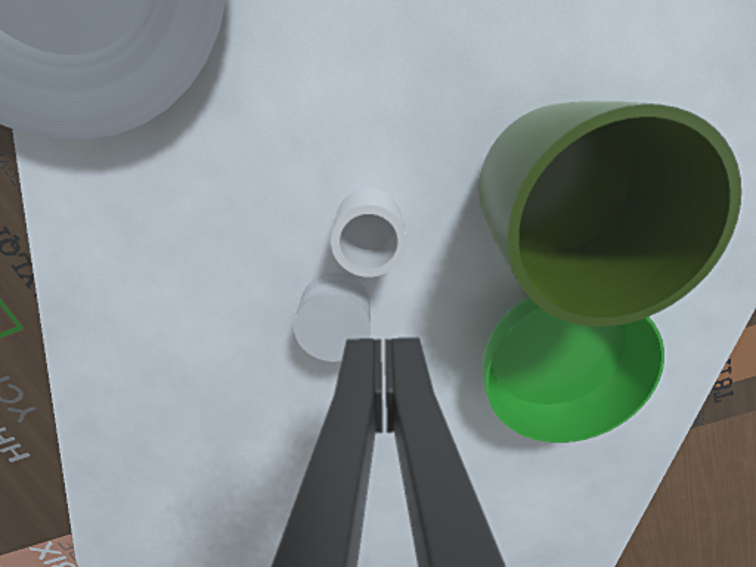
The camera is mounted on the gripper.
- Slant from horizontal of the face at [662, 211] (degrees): 87
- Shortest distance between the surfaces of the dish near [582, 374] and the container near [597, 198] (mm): 9
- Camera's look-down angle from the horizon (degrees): 66
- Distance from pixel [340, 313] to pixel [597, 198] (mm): 126
